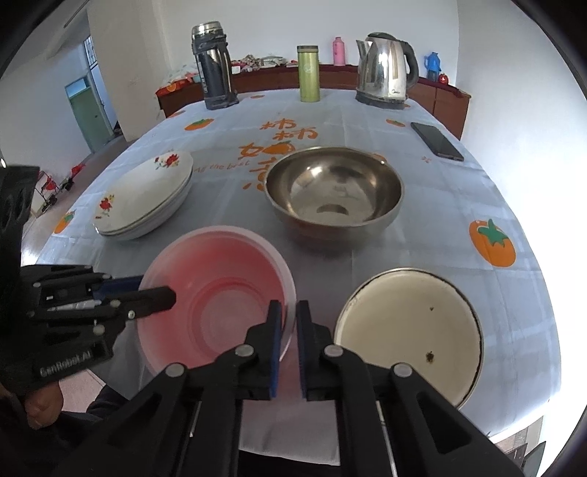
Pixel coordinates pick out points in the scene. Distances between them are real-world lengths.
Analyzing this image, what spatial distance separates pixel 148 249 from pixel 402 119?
61.1 centimetres

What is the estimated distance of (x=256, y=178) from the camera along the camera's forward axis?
0.984ft

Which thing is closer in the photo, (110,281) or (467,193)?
(110,281)

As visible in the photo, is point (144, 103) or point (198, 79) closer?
point (198, 79)

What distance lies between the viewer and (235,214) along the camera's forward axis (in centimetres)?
25.8

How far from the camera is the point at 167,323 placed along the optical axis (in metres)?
0.149

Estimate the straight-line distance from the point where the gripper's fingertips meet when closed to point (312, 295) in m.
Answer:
0.059

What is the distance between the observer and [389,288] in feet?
0.465

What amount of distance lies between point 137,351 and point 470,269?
343mm

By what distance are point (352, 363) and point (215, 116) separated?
0.688 m

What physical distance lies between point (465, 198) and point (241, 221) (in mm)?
315

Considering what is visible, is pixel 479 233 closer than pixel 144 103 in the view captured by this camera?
Yes

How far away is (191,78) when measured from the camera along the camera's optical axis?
191.3 centimetres

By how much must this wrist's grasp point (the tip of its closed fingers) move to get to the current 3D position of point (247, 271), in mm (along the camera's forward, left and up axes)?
(38, 31, 21)

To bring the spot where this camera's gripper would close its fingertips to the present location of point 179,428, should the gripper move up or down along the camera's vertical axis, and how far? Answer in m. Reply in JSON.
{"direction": "down", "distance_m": 0.019}

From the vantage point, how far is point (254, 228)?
240 mm

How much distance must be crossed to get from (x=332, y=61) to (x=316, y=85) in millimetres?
2049

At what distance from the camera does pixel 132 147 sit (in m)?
0.532

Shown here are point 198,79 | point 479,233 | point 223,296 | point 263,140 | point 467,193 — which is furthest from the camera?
point 198,79

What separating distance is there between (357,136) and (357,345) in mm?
370

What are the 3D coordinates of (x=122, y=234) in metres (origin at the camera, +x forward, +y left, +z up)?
(0.216, 0.197, 0.020)

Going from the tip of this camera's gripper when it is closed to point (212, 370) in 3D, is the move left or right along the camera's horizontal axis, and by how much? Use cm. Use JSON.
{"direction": "left", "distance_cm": 2.7}

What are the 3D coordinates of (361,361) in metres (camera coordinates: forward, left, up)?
(0.072, -0.027, -0.040)

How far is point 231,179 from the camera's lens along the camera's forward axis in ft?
1.008

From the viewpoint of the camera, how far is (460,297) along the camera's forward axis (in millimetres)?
118

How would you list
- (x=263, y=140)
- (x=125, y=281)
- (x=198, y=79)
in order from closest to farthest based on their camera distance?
(x=125, y=281)
(x=263, y=140)
(x=198, y=79)

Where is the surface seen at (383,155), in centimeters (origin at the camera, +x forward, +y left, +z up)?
(32.1, -15.7, 15.6)
